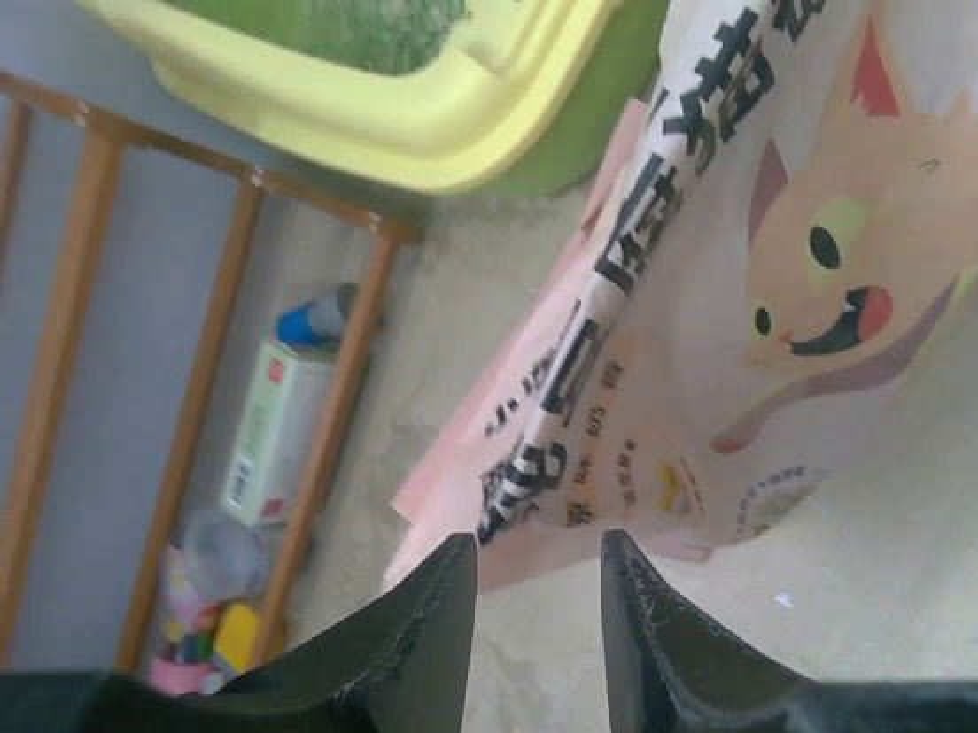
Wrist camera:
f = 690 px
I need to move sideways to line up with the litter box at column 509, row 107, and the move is 0.017 m to the left.
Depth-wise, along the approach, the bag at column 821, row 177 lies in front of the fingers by 0.081 m.
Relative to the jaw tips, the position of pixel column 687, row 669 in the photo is lower.
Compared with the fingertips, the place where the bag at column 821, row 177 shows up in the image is higher.
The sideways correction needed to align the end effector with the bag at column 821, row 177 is 0.070 m to the right.
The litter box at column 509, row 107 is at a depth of 0.268 m.
